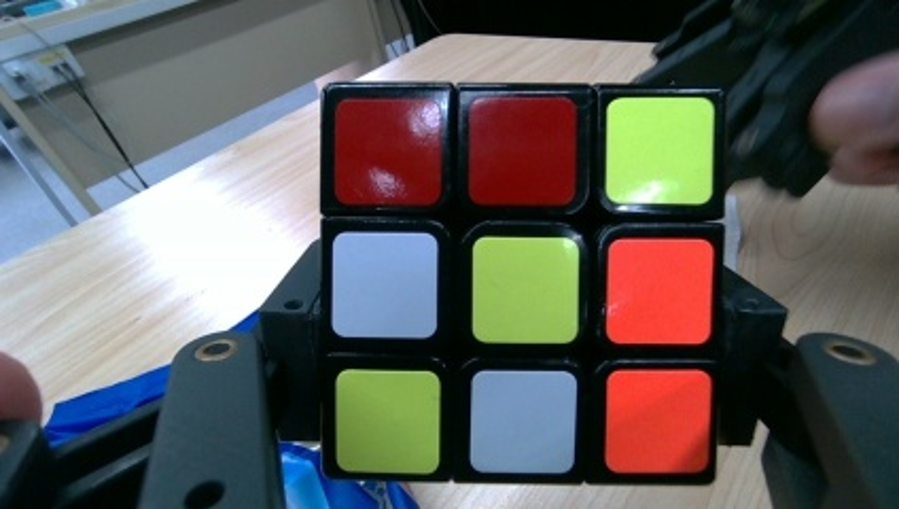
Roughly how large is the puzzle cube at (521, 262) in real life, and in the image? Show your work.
Real size ≈ 6.1 cm
Opposite edges: (521, 83), (521, 480)
Apparent size = 480 − 83 = 397 px
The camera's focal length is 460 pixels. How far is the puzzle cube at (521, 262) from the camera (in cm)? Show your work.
Distance from the camera = focal length × real size / apparent size = 460 × 6.1 / 397 = 7.1 cm
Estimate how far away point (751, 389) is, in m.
0.074
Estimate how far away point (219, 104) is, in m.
1.513
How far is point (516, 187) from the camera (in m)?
0.069
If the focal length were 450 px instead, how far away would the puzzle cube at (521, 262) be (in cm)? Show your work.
Distance from the camera = focal length × real size / apparent size = 450 × 6.1 / 397 = 6.9 cm
